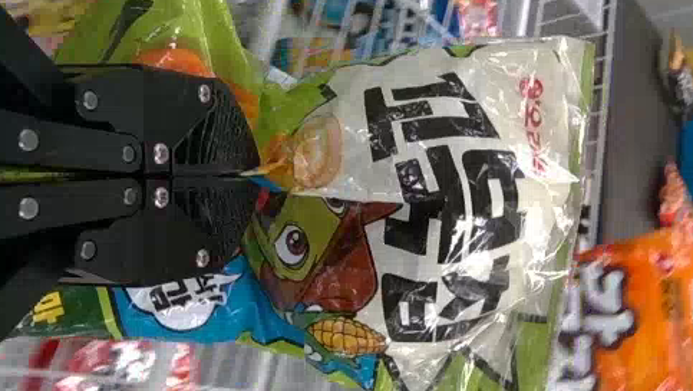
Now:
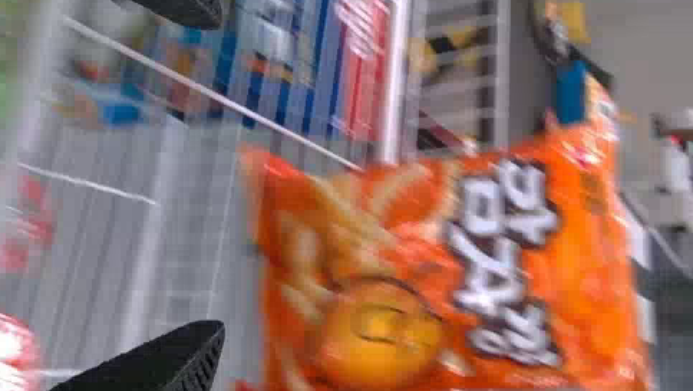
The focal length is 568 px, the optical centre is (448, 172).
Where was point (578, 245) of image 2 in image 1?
[653, 348]
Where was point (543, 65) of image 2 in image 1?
[667, 115]
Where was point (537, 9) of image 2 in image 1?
[662, 57]
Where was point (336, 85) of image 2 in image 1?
hidden
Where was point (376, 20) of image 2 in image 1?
hidden
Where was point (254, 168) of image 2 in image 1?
hidden
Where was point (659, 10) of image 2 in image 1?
out of view
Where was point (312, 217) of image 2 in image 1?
hidden
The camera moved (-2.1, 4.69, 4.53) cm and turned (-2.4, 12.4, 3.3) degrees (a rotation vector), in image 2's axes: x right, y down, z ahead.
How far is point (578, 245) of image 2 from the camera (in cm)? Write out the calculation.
Same point in image 1: (653, 348)
Lens distortion: small
Without the rotation = (653, 348) rotated by (2.4, -12.4, -3.3) degrees = (529, 306)
Disparity in y = 306 − 245 = 61 px
Pixels from centre = 306 − 172 = 134 px
Depth = (focal length × move down − pixels from centre × move ahead) / disparity = (568 × 4.69 − 134 × 4.53) / 61 = (2663.92 − 607.02) / 61 = 2056.9 / 61 = 33.7 cm
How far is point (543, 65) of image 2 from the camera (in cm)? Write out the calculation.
Same point in image 1: (667, 115)
Lens distortion: small
Without the rotation = (667, 115) rotated by (2.4, -12.4, -3.3) degrees = (532, 86)
Disparity in y = 86 − 65 = 21 px
Pixels from centre = 86 − 172 = -86 px
Depth = (focal length × move down − pixels from centre × move ahead) / disparity = (568 × 4.69 − (-86) × 4.53) / 21 = (2663.92 − (-389.58)) / 21 = 3053.5 / 21 = 145.4 cm
